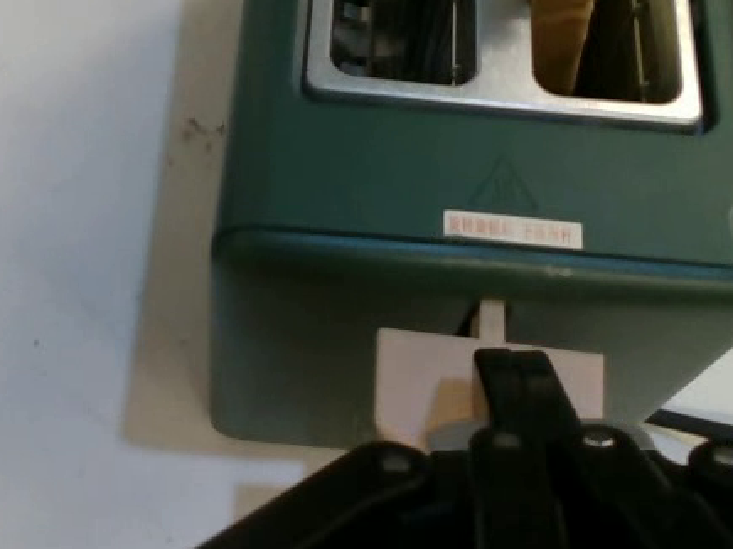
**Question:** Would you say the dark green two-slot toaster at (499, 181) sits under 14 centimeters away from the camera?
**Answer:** nope

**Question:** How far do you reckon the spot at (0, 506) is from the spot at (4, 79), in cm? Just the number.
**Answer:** 17.1

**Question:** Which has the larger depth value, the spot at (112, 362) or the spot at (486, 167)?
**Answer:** spot at (112, 362)

